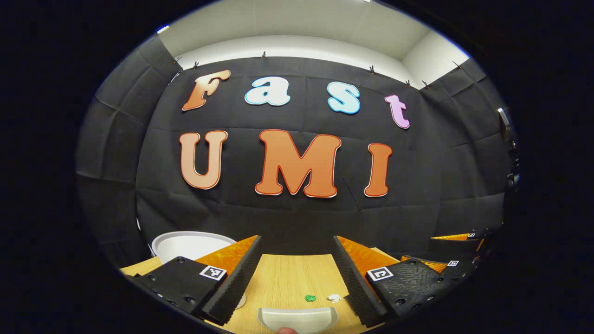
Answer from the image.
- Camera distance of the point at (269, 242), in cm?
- Estimated at 58.8cm.
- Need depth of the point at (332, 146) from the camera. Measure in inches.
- Close to 23.9in.
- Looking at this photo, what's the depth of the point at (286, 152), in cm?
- Roughly 59.7cm from the viewpoint.
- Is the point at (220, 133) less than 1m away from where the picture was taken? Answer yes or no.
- yes
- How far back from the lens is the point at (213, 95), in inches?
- About 24.1in from the camera.
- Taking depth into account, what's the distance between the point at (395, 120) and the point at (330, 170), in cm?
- Best guess: 50.8cm.
